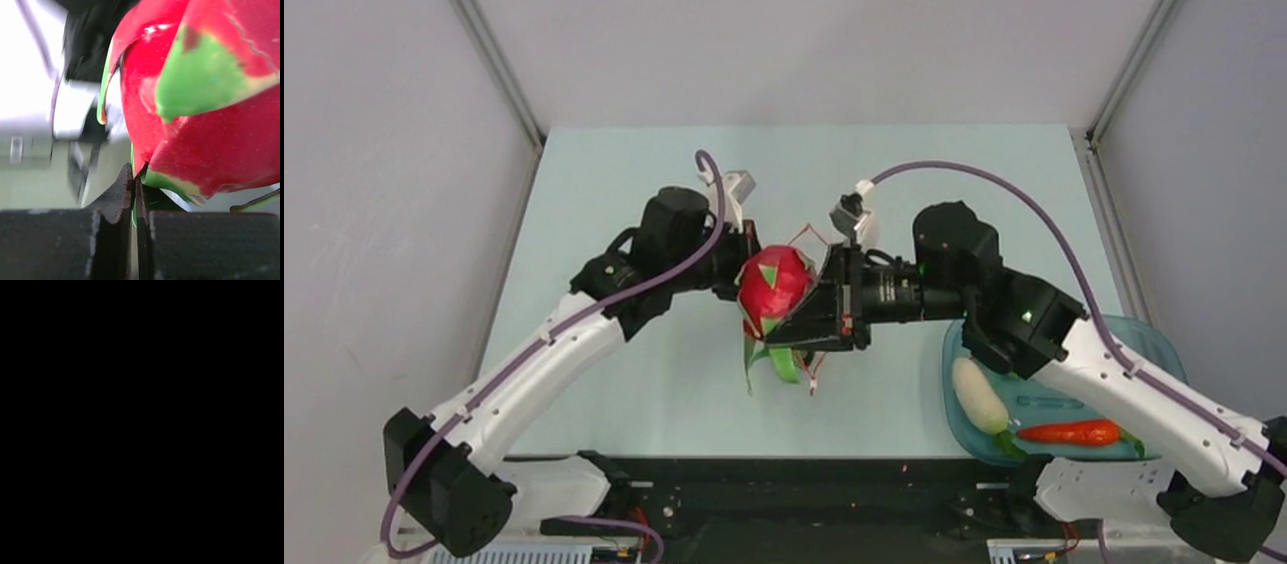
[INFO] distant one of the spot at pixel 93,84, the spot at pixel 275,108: spot at pixel 93,84
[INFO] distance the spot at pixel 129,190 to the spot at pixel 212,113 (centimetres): 5
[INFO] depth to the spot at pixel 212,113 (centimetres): 8
